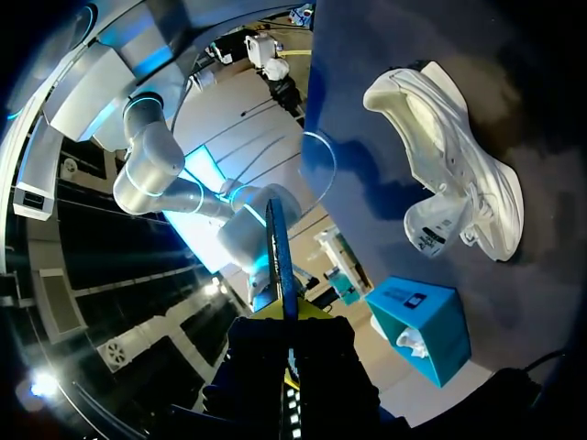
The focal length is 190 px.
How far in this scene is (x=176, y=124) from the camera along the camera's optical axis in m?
2.041

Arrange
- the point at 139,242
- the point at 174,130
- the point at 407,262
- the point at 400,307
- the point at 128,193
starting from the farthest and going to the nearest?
1. the point at 139,242
2. the point at 174,130
3. the point at 407,262
4. the point at 400,307
5. the point at 128,193

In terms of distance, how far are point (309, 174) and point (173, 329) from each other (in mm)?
4648

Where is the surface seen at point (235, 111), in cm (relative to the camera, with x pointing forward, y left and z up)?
(214.4, 73.7, 147.7)

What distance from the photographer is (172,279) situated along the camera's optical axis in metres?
4.064

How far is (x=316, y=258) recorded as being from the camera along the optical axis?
2347 millimetres

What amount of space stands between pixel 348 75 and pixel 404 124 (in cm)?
20.0

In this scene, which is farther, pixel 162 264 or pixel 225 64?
pixel 162 264

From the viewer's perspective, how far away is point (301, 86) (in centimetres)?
177.6

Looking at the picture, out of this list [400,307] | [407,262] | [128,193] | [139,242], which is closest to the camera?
[128,193]

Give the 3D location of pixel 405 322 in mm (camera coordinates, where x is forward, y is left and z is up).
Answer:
(365, -274, -235)

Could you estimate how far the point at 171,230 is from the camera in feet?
15.208

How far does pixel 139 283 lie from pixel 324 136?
15.647ft

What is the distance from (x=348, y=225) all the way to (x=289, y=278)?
78.4cm

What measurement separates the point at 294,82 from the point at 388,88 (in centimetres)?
225.6

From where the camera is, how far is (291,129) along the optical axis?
2.226m

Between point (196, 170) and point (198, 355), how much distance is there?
14.540 feet

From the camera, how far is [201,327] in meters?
4.021

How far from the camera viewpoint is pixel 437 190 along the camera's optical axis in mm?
173

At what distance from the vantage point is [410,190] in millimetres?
348

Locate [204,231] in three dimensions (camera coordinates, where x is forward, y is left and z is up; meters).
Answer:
(1.643, 0.800, -0.062)

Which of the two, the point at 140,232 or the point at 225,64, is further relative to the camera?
the point at 140,232

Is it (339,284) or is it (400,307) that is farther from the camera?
(339,284)
